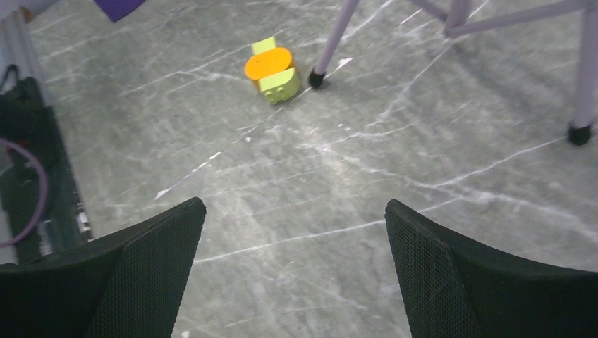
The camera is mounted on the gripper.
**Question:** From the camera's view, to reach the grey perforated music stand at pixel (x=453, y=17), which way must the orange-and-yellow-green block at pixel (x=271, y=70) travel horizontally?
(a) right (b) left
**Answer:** (a) right

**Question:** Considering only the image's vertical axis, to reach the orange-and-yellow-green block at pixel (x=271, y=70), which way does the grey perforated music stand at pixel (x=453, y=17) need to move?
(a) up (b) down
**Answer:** (b) down

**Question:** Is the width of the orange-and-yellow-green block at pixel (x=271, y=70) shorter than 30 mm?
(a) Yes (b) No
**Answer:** (b) No

